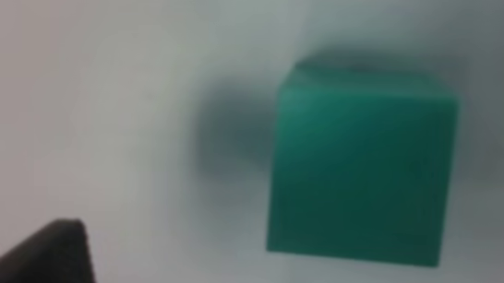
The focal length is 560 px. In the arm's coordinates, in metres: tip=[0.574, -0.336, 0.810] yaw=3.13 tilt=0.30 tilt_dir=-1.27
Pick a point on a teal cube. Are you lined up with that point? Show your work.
Teal cube: pixel (360, 167)
Where the gripper would land: (309, 230)
Offset right in the image ≈ 0.011 m
Offset up in the image ≈ 0.014 m
Image right, in the arm's axes = (cos(yaw), sin(yaw)) = (cos(3.13), sin(3.13)) = (-1.000, 0.012)
Image up, in the arm's axes = (-sin(yaw), cos(yaw)) = (-0.012, -1.000)
Move = offset right * image right + offset up * image up = 0.011 * (-1.000, 0.012) + 0.014 * (-0.012, -1.000) = (-0.011, -0.014) m
Target = tip + move = (0.574, -0.336) + (-0.011, -0.014) = (0.563, -0.350) m
Length of the move = sqrt((-0.011)^2 + (-0.014)^2) = 0.018 m
Lined up (within 0.02 m)? 0.018 < 0.02, so yes
